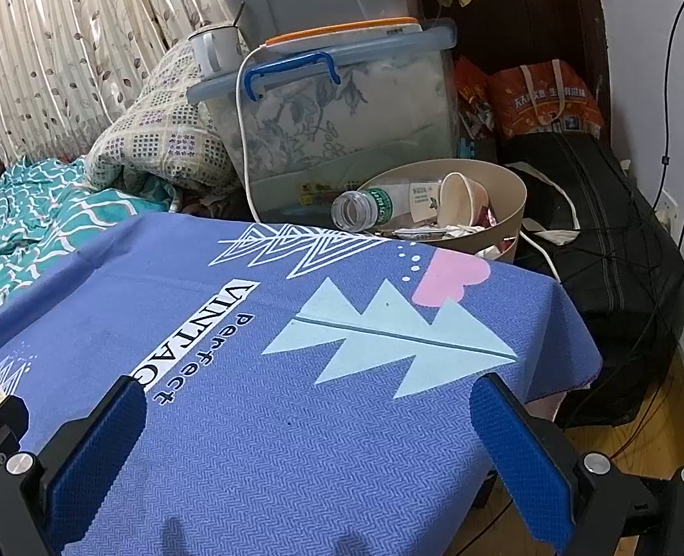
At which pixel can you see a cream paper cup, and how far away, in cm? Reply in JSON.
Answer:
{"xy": [459, 198], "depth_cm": 45.4}

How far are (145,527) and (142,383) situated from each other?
0.419ft

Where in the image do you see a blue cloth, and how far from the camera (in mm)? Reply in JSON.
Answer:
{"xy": [276, 439], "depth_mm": 209}

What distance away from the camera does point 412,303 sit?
27.6cm

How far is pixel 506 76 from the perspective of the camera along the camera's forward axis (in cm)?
106.4

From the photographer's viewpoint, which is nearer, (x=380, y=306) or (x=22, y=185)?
(x=380, y=306)

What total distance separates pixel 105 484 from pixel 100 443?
1.1cm

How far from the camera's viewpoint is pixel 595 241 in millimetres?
623

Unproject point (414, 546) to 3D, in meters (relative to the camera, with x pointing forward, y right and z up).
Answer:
(0.147, 0.035, -0.120)

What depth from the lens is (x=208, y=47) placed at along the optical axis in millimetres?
544

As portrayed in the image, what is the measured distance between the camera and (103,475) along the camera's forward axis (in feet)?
0.238

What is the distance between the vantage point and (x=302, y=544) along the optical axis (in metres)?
0.154

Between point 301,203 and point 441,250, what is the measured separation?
1.461 feet

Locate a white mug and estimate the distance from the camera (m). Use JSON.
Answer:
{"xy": [215, 46], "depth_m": 0.550}

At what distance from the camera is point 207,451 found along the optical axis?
0.209m

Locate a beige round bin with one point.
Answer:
(504,220)

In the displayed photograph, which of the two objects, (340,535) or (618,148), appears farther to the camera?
(618,148)

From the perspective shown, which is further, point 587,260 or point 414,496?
point 587,260

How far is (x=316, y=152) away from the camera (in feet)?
2.085

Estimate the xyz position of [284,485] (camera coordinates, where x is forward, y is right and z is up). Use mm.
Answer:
(183, -28, -107)

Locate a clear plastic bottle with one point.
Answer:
(372, 204)

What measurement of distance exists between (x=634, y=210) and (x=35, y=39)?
2.380 meters
